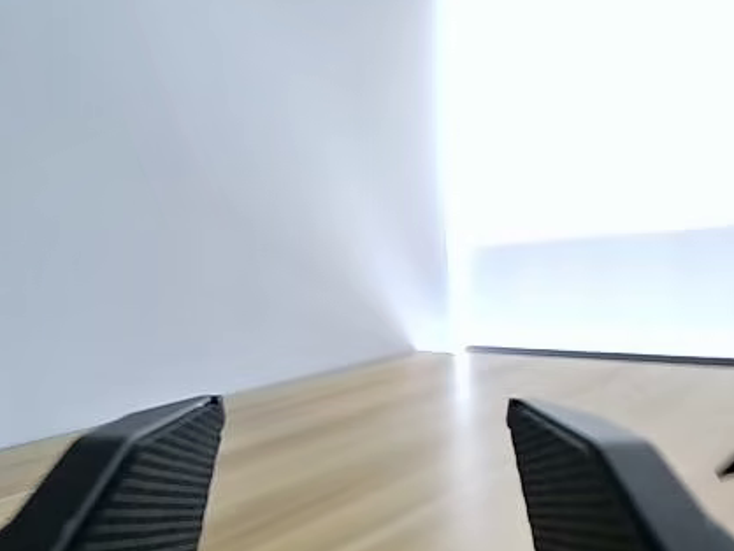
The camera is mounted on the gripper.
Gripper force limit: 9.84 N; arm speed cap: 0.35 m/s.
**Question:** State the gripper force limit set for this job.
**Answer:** The gripper force limit is 9.84 N.

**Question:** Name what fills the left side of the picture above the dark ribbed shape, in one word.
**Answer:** Wall

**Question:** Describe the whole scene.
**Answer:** Two dark, ribbed gripper fingers reach in from the lower left and lower right over a pale wood-look surface. A plain, pale wall rises on the left, and a very bright, washed-out area fills the upper right. Nothing is held between the fingers, and a small dark tip shows at the right edge.

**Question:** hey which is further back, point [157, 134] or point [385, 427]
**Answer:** I'd go with point [157, 134].

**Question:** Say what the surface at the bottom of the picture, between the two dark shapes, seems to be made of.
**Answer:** Light wood or wood-look material

